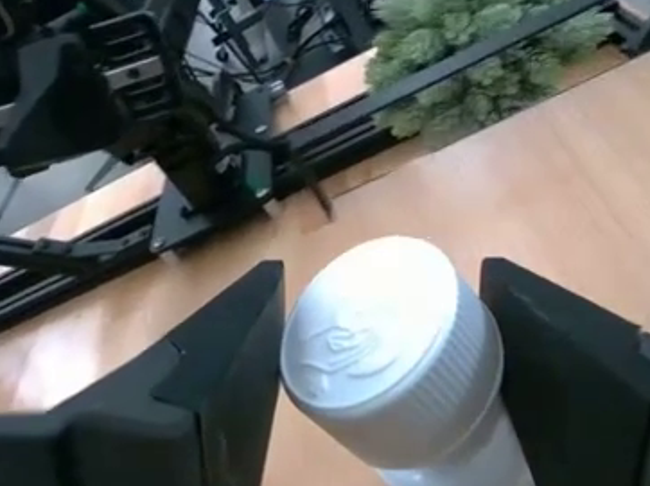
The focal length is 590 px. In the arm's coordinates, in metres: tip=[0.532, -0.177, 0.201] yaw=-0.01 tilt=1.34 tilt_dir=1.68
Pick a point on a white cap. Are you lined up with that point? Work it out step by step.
White cap: pixel (390, 343)
Where the gripper would land if lowered straight down: (487, 442)
Gap right in the picture ≈ 0.003 m
Gap up in the picture ≈ -0.024 m (as if seen from straight overhead; perspective puts the point's pixel above the landing spot)
Picture right, in the arm's axes = (cos(yaw), sin(yaw)) = (cos(-0.01), sin(-0.01)) = (1.000, -0.010)
Picture up, in the arm's axes = (-sin(yaw), cos(yaw)) = (0.010, 1.000)
Move = gap right × picture right + gap up × picture up = 0.003 × (1.000, -0.010) + (-0.024) × (0.010, 1.000) = (0.003, -0.024) m
New position = tip + move = (0.532, -0.177) + (0.003, -0.024) = (0.535, -0.201) m
Length of the move = √(0.003² + (-0.024)²) = 0.024 m
Lined up (within 0.02 m)? 0.024 ≥ 0.02, so no
